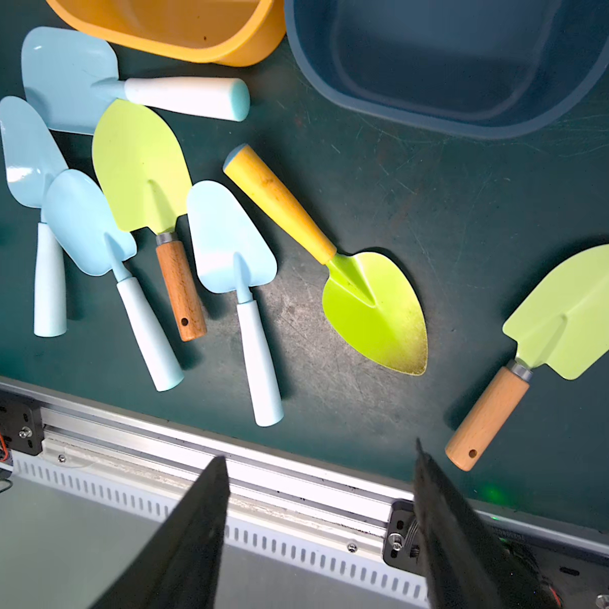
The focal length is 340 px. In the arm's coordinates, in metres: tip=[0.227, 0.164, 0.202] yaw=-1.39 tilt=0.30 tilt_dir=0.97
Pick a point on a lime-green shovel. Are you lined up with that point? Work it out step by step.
Lime-green shovel: at (583, 307)
Spot straight below the gripper: (372, 292)
Offset right in the image ≈ 0.152 m
Offset up in the image ≈ -0.002 m
Image right, in the arm's axes = (cos(yaw), sin(yaw)) = (cos(-1.39), sin(-1.39)) = (0.180, -0.984)
Image up, in the arm's axes = (-sin(yaw), cos(yaw)) = (0.984, 0.180)
Move = offset right × image right + offset up × image up = 0.152 × (0.180, -0.984) + (-0.002) × (0.984, 0.180) = (0.025, -0.150) m
Goal = tip + move = (0.227, 0.164) + (0.025, -0.150) = (0.252, 0.014) m
Length of the move = √(0.025² + (-0.150)²) = 0.152 m
Lined up (within 0.02 m)? 0.152 ≥ 0.02, so no
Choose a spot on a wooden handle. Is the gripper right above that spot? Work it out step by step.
Wooden handle: at (502, 396)
Spot straight below the gripper: (372, 292)
Offset right in the image ≈ 0.101 m
Offset up in the image ≈ -0.068 m
Image right, in the arm's axes = (cos(yaw), sin(yaw)) = (cos(-1.39), sin(-1.39)) = (0.180, -0.984)
Image up, in the arm's axes = (-sin(yaw), cos(yaw)) = (0.984, 0.180)
Move = offset right × image right + offset up × image up = 0.101 × (0.180, -0.984) + (-0.068) × (0.984, 0.180) = (-0.049, -0.112) m
Goal = tip + move = (0.227, 0.164) + (-0.049, -0.112) = (0.178, 0.052) m
Length of the move = √((-0.049)² + (-0.112)²) = 0.122 m
Lined up (within 0.02 m)? 0.122 ≥ 0.02, so no
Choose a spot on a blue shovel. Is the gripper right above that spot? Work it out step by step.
Blue shovel: at (96, 244)
Spot straight below the gripper: (372, 292)
Offset right in the image ≈ -0.251 m
Offset up in the image ≈ 0.030 m
Image right, in the arm's axes = (cos(yaw), sin(yaw)) = (cos(-1.39), sin(-1.39)) = (0.180, -0.984)
Image up, in the arm's axes = (-sin(yaw), cos(yaw)) = (0.984, 0.180)
Move = offset right × image right + offset up × image up = -0.251 × (0.180, -0.984) + 0.030 × (0.984, 0.180) = (-0.016, 0.252) m
Goal = tip + move = (0.227, 0.164) + (-0.016, 0.252) = (0.211, 0.416) m
Length of the move = √((-0.016)² + 0.252²) = 0.253 m
Lined up (within 0.02 m)? 0.253 ≥ 0.02, so no
